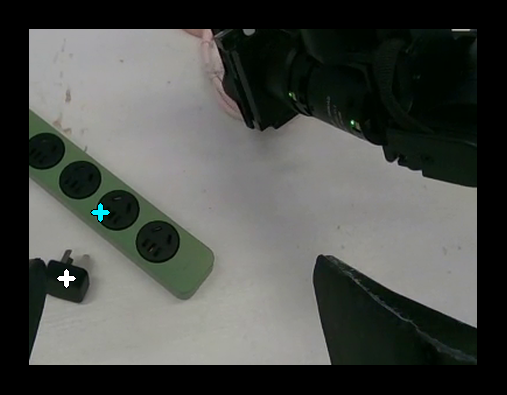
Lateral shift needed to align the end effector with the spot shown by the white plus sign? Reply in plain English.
In the left-right direction, the spot shown by the white plus sign is displaced from the claw by 10.3 centimeters to the left.

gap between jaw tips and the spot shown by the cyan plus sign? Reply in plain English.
Measured from the fingertips, the spot shown by the cyan plus sign is 25.2 centimeters away.

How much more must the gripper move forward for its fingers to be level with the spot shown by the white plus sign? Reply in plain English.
The spot shown by the white plus sign lies ahead of the gripper tips, along the gripper axis, by 10.9 centimeters.

